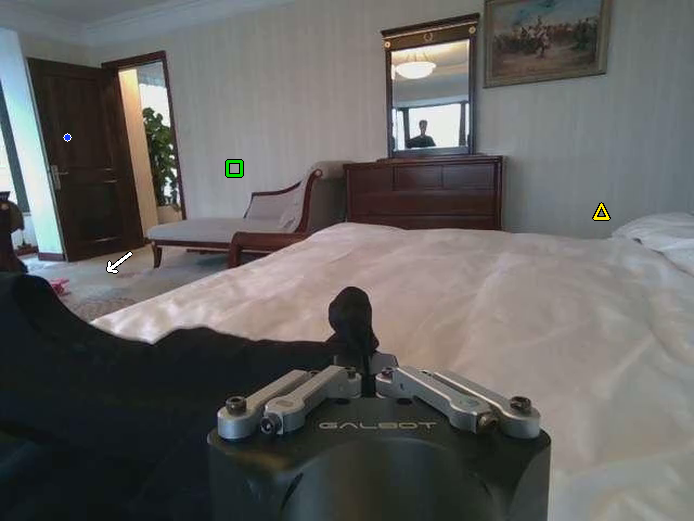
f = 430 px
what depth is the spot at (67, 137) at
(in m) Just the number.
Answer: 4.26
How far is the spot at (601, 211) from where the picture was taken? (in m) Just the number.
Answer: 3.05
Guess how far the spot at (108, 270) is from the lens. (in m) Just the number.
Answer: 3.88
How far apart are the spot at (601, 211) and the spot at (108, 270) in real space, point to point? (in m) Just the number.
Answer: 4.13
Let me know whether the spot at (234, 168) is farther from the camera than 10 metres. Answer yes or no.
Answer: no
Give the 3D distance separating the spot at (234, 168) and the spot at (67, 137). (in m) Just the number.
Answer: 1.75
